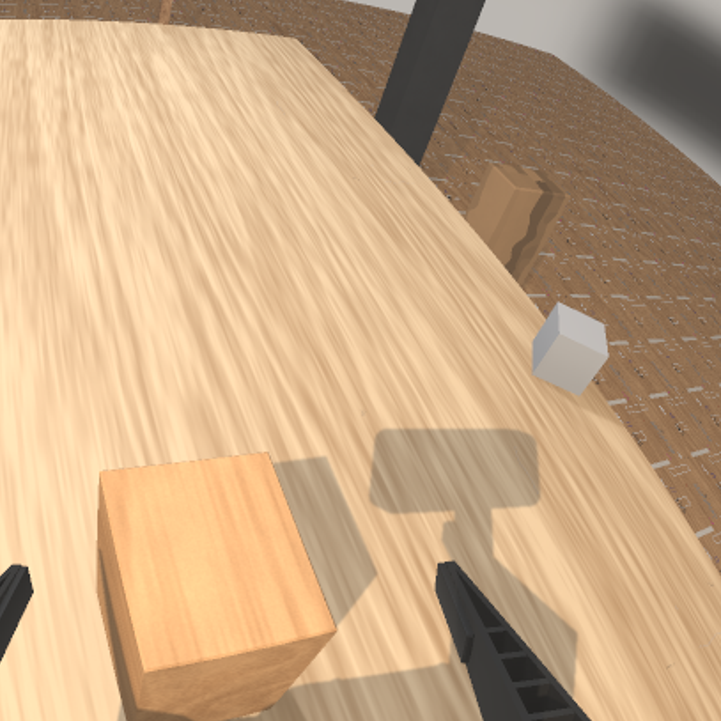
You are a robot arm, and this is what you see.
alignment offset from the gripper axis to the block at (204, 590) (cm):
left: 0.6, down: 0.4
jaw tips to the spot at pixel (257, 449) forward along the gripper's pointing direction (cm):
13.3
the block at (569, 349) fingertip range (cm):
27.7
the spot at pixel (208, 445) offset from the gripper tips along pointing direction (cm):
12.9
